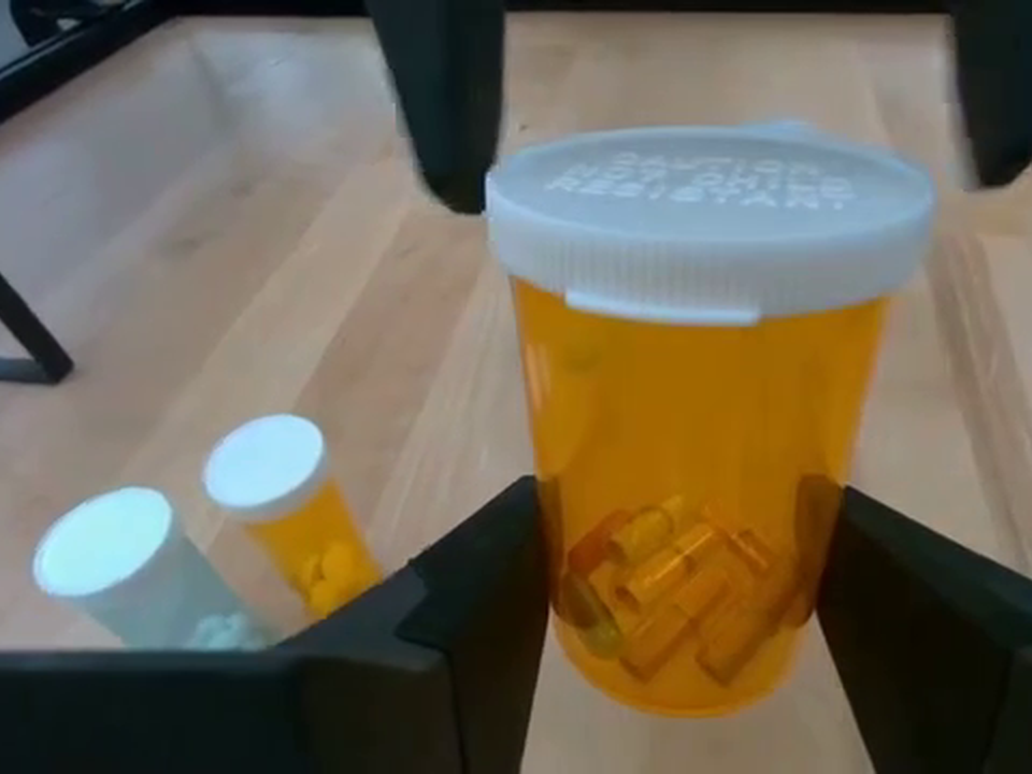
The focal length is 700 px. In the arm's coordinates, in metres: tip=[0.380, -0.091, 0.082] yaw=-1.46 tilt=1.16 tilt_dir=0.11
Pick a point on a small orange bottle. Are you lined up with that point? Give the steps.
Small orange bottle: at (282, 506)
Spot straight below the gripper: (672, 515)
Gap right in the image ≈ -0.081 m
Gap up in the image ≈ 0.026 m
Image right, in the arm's axes = (cos(yaw), sin(yaw)) = (cos(-1.46), sin(-1.46)) = (0.111, -0.994)
Image up, in the arm's axes = (-sin(yaw), cos(yaw)) = (0.994, 0.111)
Move = gap right × image right + gap up × image up = -0.081 × (0.111, -0.994) + 0.026 × (0.994, 0.111) = (0.017, 0.083) m
Goal = tip + move = (0.380, -0.091) + (0.017, 0.083) = (0.397, -0.008) m
Length of the move = √(0.017² + 0.083²) = 0.085 m
Lined up (within 0.02 m)? 0.085 ≥ 0.02, so no
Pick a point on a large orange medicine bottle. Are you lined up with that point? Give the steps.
Large orange medicine bottle: at (699, 409)
Spot straight below the gripper: (672, 515)
Gap right in the image ≈ -0.001 m
Gap up in the image ≈ -0.020 m, ignoring height (the point only appears above the landing spot because of the viewpoint)
Image right, in the arm's axes = (cos(yaw), sin(yaw)) = (cos(-1.46), sin(-1.46)) = (0.111, -0.994)
Image up, in the arm's axes = (-sin(yaw), cos(yaw)) = (0.994, 0.111)
Move = gap right × image right + gap up × image up = -0.001 × (0.111, -0.994) + (-0.020) × (0.994, 0.111) = (-0.020, -0.001) m
Goal = tip + move = (0.380, -0.091) + (-0.020, -0.001) = (0.360, -0.092) m
Length of the move = √((-0.020)² + (-0.001)²) = 0.02002 m
Lined up (within 0.02 m)? 0.02002 ≥ 0.02, so no
